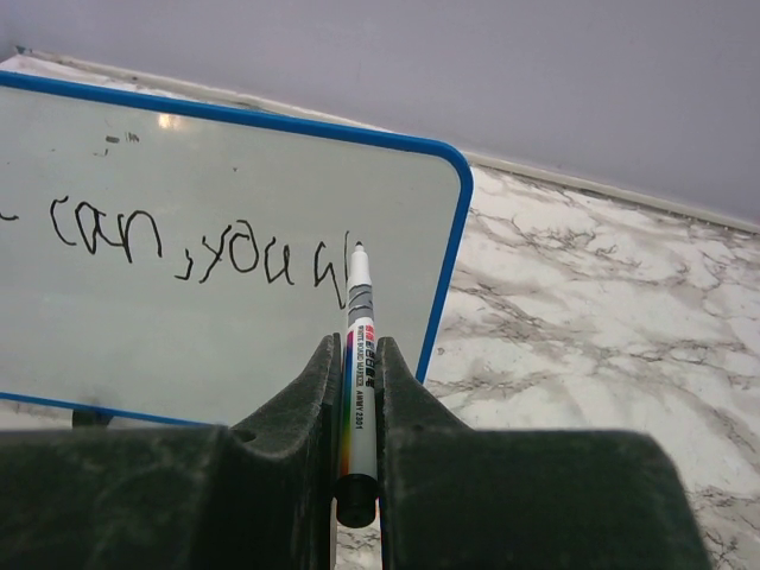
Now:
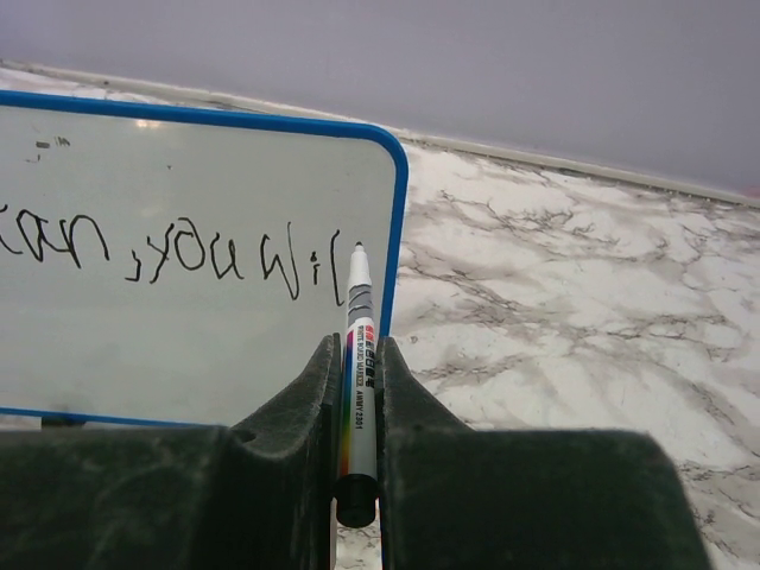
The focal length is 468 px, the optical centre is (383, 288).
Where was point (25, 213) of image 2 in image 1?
[84, 205]
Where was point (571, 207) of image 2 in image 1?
[594, 228]
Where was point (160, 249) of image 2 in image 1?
[214, 250]
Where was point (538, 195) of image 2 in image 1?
[561, 214]
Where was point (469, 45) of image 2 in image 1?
[502, 63]
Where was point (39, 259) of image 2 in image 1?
[92, 252]
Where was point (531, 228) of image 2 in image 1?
[555, 247]
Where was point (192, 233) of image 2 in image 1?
[249, 236]
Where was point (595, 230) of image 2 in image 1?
[617, 252]
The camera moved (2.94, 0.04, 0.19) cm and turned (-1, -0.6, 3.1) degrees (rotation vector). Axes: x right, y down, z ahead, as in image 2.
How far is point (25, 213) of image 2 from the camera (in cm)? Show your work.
In image 1: (84, 205)
Lens distortion: small
Without the rotation = (84, 205) rotated by (1, 0.6, -3.1) degrees = (86, 213)
Parallax in x = 86 − 25 = 61 px
Pixels from centre = 86 − 383 = -297 px
Depth = (focal length × move right − pixels from centre × move ahead) / parallax = (468 × 2.94 − (-297) × 0.19) / 61 = (1375.92 − (-56.43)) / 61 = 1432.35 / 61 = 23.5 cm
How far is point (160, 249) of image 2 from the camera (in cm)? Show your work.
In image 1: (214, 250)
Lens distortion: small
Without the rotation = (214, 250) rotated by (1, 0.6, -3.1) degrees = (217, 251)
Parallax in x = 217 − 160 = 57 px
Pixels from centre = 217 − 383 = -166 px
Depth = (focal length × move right − pixels from centre × move ahead) / parallax = (468 × 2.94 − (-166) × 0.19) / 57 = (1375.92 − (-31.54)) / 57 = 1407.46 / 57 = 24.7 cm
